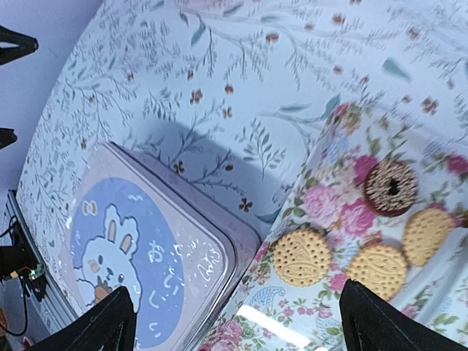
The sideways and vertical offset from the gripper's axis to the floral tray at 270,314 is 3cm to the right and 11cm down.
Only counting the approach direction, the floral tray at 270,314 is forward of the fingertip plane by 6cm.
